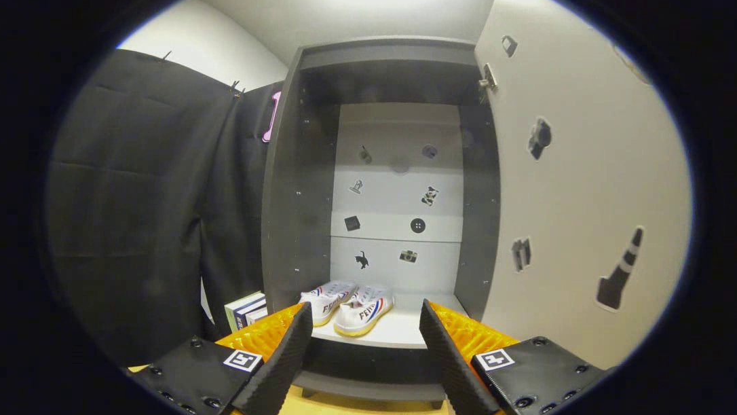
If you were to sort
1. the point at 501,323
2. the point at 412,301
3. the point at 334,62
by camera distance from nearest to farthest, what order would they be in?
the point at 501,323 < the point at 334,62 < the point at 412,301

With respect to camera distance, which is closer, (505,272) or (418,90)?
(505,272)

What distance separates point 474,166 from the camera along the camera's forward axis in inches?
17.01

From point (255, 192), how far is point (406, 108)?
63.5 centimetres

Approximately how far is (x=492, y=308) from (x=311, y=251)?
36.0cm

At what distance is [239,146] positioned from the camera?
826mm

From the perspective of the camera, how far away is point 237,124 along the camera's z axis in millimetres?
841

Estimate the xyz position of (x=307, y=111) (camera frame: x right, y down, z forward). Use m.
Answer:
(-0.124, -0.226, 0.406)

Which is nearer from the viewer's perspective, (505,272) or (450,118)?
(505,272)

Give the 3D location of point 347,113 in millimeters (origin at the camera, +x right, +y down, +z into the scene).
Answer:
(-64, -326, 612)

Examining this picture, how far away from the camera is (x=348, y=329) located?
306 millimetres

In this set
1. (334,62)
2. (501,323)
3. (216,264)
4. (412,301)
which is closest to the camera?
(501,323)

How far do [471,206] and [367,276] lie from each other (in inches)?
12.74

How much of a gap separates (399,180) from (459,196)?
16.1 centimetres

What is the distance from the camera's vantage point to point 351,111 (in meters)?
0.610

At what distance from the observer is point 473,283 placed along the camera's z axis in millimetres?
376

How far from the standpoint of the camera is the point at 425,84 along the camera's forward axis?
43.0 cm

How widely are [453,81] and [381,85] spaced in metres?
0.171

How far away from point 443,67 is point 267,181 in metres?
0.398

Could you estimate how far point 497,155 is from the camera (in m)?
0.296

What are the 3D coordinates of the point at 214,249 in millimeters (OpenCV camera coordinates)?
(-631, 187, 734)

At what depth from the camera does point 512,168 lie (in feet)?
0.801
